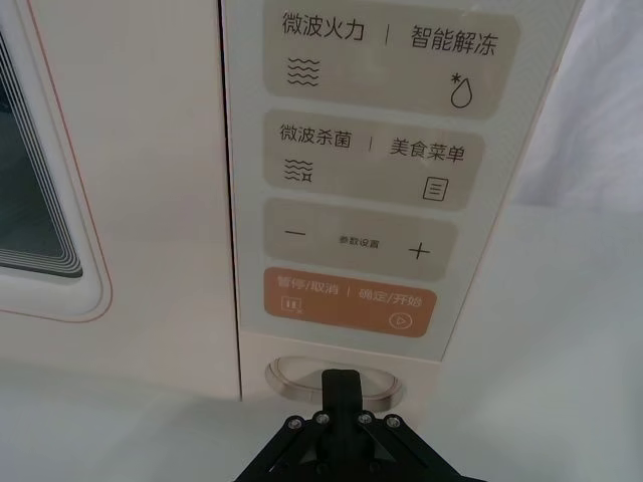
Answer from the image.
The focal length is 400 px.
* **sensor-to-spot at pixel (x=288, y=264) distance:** 14 centimetres
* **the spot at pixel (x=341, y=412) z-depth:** 14 centimetres
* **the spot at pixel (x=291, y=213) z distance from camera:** 13 centimetres
